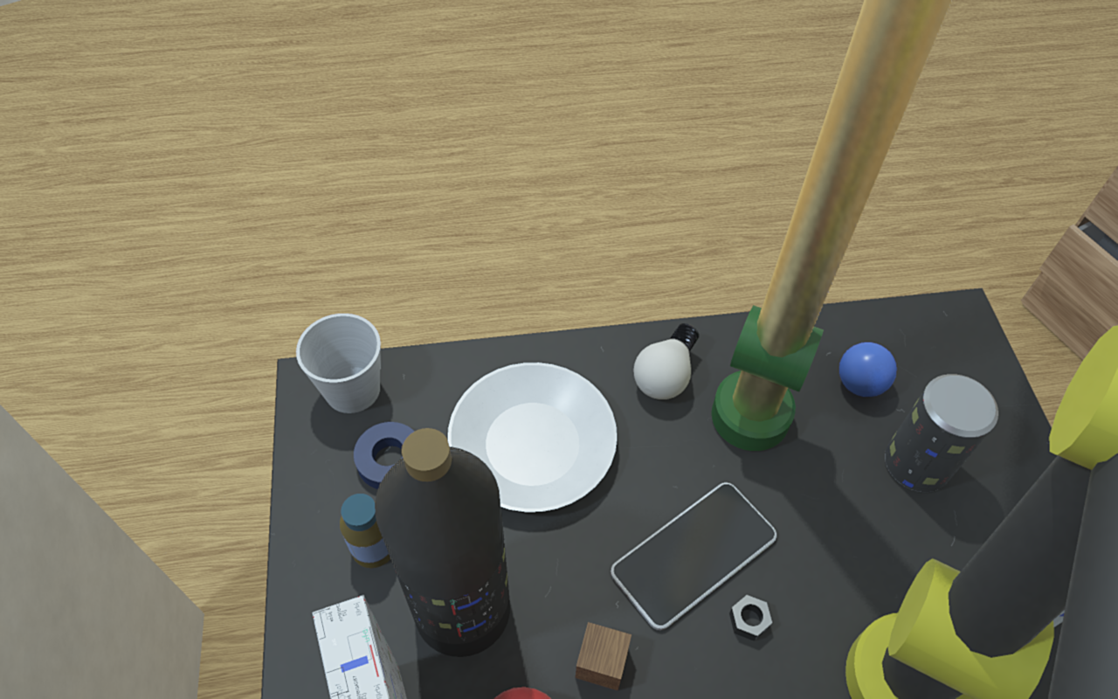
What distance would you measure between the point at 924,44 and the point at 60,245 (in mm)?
2048

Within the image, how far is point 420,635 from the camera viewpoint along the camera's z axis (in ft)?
2.681

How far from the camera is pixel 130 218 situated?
212.0 centimetres

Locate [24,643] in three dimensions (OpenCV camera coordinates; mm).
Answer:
(-590, 324, 1001)

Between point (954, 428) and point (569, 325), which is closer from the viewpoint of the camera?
point (954, 428)

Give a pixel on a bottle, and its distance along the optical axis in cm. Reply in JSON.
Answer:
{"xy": [446, 543], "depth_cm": 60.9}

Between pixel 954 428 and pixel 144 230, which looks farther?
pixel 144 230

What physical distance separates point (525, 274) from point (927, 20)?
1550mm

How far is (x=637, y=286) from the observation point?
6.656 ft

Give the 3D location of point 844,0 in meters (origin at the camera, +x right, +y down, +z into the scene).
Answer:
(0.824, -1.009, 2.624)

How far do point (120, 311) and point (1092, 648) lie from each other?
1.966m

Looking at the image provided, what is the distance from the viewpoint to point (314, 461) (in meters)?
0.913

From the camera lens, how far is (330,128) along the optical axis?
229.7 centimetres

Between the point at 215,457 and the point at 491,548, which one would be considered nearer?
the point at 491,548

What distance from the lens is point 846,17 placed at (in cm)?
258.1

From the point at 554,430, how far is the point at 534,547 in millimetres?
126

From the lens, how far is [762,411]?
0.889m

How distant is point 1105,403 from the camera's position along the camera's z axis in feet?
1.545

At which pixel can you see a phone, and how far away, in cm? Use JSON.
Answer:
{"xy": [693, 555], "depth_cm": 85.4}
